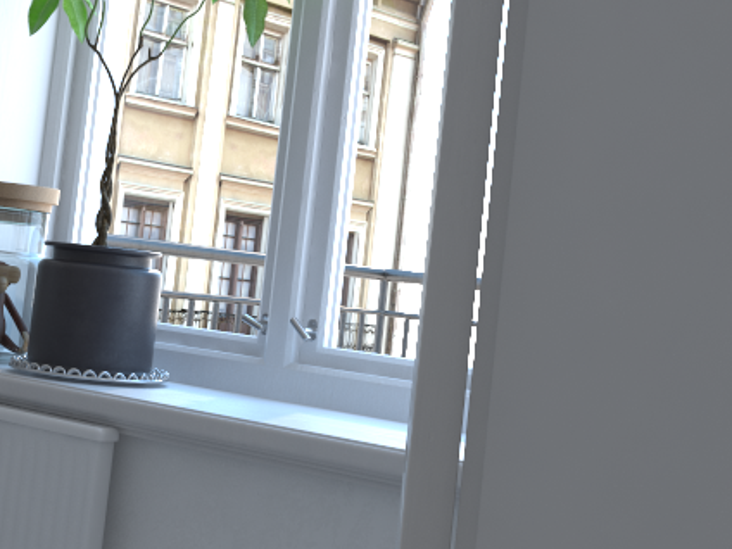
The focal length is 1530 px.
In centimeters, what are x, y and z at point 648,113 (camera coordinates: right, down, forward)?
(20, -12, 110)

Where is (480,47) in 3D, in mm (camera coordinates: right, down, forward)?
(88, -174, 1172)

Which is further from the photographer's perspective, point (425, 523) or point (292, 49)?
point (292, 49)

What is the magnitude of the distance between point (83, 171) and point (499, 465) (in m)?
2.13

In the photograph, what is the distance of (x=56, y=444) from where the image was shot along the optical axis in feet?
8.20

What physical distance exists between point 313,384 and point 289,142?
1.43ft

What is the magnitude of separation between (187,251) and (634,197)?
1.94 m

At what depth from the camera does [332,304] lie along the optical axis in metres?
2.74

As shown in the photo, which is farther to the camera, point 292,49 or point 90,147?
point 90,147

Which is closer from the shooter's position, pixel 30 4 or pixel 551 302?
pixel 551 302

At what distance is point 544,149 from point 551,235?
0.06m

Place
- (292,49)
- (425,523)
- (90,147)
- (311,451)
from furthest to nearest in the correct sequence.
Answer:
(90,147)
(292,49)
(311,451)
(425,523)

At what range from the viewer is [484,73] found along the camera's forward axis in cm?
117

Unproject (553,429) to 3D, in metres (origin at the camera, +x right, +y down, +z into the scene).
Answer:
(0.13, 0.11, 1.13)

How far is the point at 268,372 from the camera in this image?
275 cm

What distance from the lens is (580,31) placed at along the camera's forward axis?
1.13 metres

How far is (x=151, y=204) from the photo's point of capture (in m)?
3.02

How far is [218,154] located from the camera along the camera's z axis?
9.60 feet

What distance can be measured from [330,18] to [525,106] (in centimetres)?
163

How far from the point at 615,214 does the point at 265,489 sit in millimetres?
1323

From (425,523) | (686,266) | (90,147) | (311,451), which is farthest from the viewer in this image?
(90,147)

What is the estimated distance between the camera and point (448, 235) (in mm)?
1165

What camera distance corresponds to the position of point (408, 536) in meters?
1.16
